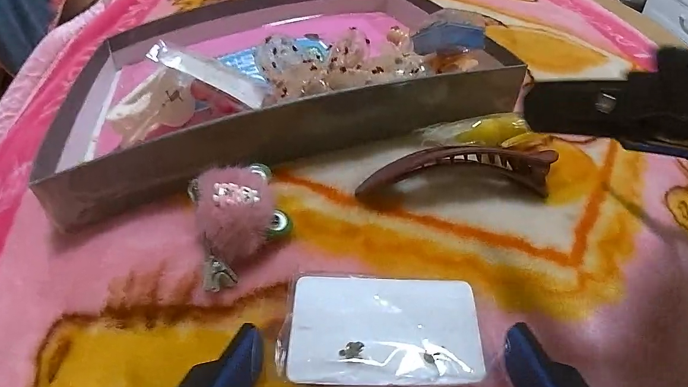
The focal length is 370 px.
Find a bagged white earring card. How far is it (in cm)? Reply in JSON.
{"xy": [357, 331], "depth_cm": 11.8}
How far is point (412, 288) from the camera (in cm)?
12.9
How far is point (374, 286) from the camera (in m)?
0.128
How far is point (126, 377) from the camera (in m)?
0.108
